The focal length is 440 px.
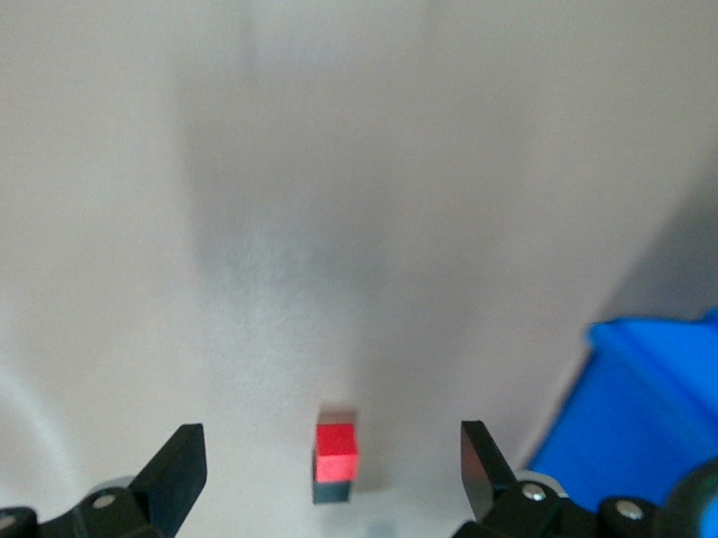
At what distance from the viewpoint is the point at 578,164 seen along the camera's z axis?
0.960ft

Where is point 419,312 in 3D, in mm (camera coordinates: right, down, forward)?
(44, 32, 337)

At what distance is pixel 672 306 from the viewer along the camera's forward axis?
0.378 metres

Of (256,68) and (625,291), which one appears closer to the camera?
(256,68)

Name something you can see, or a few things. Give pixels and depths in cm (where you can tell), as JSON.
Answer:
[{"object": "black cube", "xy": [333, 489]}, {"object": "red cube", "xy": [336, 445], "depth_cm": 37.0}, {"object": "blue bin", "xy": [638, 416], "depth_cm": 34.8}]

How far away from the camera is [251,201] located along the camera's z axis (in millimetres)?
271

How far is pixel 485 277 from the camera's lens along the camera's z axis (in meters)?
0.330

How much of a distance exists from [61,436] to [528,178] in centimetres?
40.9

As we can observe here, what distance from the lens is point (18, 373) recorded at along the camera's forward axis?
310 millimetres

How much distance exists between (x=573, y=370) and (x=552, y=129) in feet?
0.770

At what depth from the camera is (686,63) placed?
0.268m

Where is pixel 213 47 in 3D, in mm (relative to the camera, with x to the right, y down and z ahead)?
(-78, -117, 225)

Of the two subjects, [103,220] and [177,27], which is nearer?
[177,27]

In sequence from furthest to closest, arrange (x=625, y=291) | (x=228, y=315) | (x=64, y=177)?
(x=625, y=291), (x=228, y=315), (x=64, y=177)

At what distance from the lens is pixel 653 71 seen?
0.268 metres

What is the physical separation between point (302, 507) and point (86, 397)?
0.787 ft

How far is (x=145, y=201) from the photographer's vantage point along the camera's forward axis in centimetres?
26.1

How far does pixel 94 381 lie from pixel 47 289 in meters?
0.084
